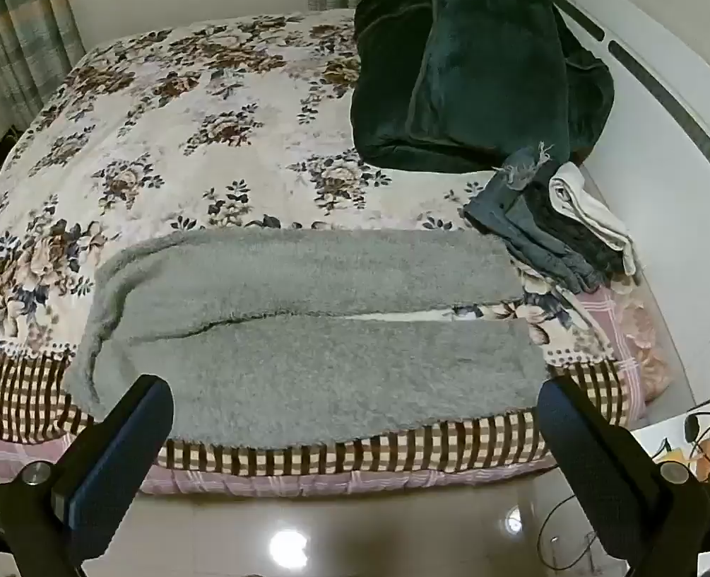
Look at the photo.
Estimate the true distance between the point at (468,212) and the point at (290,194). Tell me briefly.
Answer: roughly 40.9 cm
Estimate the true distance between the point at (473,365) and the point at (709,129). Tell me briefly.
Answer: roughly 70.7 cm
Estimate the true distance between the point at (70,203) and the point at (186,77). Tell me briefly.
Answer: roughly 60.4 cm
